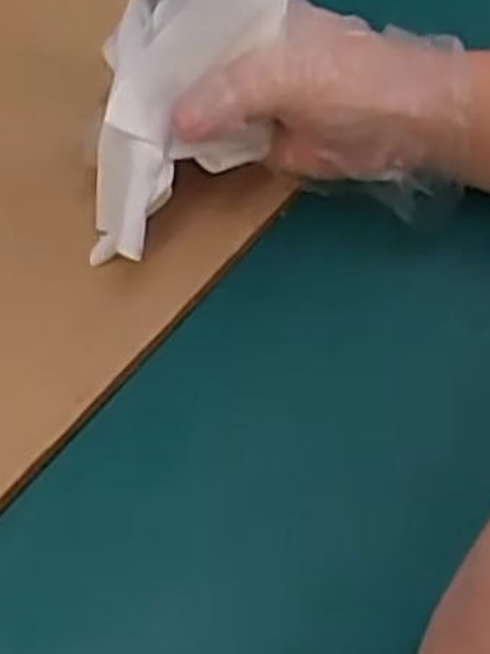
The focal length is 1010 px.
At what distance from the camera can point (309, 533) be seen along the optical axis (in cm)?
44.0

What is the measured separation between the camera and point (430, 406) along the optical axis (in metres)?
0.463

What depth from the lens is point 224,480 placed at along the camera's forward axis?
447 mm

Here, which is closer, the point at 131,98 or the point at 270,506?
the point at 131,98

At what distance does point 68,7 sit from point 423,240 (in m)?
0.211

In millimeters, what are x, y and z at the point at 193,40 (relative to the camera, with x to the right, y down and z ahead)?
(-20, -109, 388)

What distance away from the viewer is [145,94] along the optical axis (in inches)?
15.63

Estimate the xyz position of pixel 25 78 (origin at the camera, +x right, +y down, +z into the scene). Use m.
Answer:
(-0.108, -0.122, 0.495)

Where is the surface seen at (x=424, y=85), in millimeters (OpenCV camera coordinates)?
(73, -98, 413)

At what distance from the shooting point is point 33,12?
19.45 inches

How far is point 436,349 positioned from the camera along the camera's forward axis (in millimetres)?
469

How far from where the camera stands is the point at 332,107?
399 mm

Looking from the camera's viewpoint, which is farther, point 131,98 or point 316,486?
point 316,486

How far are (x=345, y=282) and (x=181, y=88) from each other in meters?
0.126

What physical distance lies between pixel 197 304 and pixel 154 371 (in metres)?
0.036

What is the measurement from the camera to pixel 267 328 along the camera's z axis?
0.466 m

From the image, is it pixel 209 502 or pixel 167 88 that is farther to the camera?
pixel 209 502

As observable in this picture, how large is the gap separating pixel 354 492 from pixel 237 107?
175mm

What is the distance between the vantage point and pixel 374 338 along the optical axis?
18.48 inches

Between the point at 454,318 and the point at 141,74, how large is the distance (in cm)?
18.5

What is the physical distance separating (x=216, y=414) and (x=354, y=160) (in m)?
0.127
